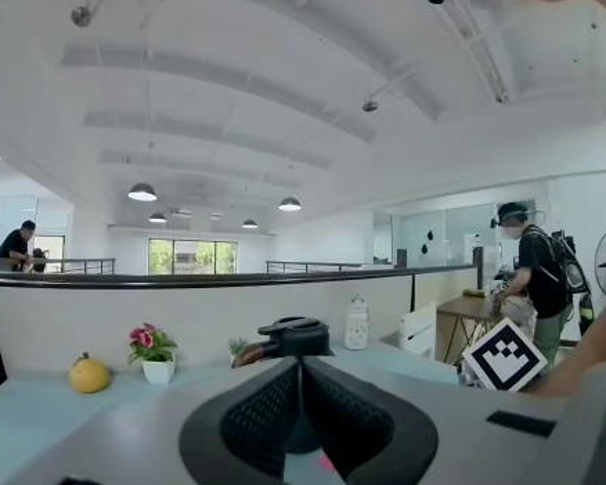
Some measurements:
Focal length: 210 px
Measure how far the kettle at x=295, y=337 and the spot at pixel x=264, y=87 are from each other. About 370 centimetres, straight-line.
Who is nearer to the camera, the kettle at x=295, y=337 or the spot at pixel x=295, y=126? I'd say the kettle at x=295, y=337.
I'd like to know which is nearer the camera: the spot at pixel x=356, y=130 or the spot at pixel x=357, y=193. Closer: the spot at pixel x=356, y=130
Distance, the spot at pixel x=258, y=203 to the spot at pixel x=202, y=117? They're about 330 centimetres apart.
